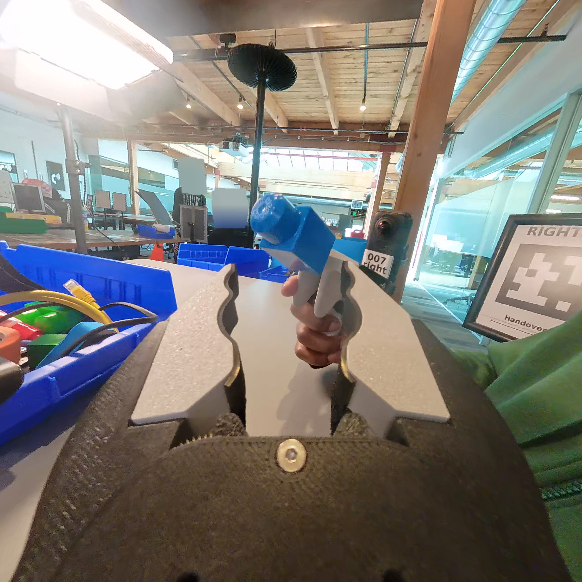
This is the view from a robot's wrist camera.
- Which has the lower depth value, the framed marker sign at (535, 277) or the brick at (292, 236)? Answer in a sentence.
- It's the brick.
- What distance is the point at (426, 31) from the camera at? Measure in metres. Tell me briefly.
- 2.578 m.
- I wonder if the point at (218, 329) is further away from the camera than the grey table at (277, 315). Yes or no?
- no
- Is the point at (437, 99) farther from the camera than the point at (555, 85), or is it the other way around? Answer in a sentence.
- The point at (555, 85) lies farther out.
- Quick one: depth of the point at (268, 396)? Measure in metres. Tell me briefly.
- About 0.256 m from the camera.
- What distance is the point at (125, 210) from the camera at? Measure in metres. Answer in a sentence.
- It's about 4.722 m away.
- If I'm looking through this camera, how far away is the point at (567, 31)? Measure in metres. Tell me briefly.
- Roughly 2.257 m.
